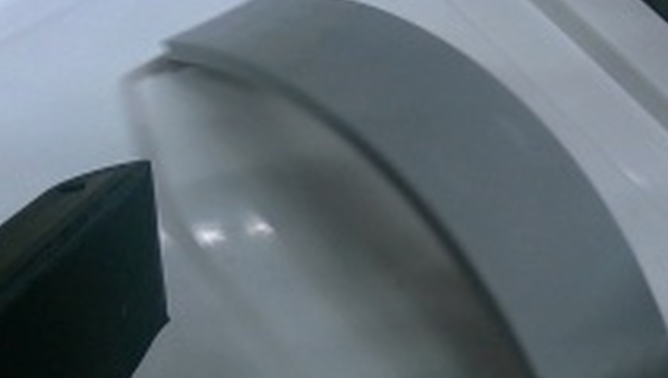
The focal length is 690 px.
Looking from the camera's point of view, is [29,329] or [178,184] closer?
[29,329]

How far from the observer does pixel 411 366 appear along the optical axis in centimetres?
12.7

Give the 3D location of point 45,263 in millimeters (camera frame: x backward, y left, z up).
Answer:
(-71, 28, -7)

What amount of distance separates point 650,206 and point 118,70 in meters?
0.116

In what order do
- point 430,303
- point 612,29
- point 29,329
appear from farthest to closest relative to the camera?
point 612,29 > point 430,303 > point 29,329

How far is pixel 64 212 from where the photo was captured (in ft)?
0.263

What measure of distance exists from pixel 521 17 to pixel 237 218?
81mm

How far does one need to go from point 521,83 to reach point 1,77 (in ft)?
0.362

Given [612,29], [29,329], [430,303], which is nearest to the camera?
[29,329]

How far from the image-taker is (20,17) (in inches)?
6.01

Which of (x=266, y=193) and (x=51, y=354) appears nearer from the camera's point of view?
(x=51, y=354)

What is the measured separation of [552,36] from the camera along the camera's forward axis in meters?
0.156

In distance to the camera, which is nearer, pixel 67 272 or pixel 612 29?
pixel 67 272

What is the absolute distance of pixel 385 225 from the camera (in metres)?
0.136

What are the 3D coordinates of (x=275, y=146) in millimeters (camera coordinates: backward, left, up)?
(-143, 12, 9)

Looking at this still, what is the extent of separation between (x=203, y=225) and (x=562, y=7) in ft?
0.320

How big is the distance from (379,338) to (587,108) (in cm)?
7.0

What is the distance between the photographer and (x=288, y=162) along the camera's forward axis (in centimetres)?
14.2

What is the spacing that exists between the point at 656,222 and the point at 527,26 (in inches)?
2.11

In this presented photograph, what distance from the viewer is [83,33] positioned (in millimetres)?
152

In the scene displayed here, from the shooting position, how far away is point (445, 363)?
0.127 meters

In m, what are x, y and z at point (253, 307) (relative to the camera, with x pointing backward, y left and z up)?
(-0.131, 0.015, -0.022)

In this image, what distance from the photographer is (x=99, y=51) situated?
0.150 meters
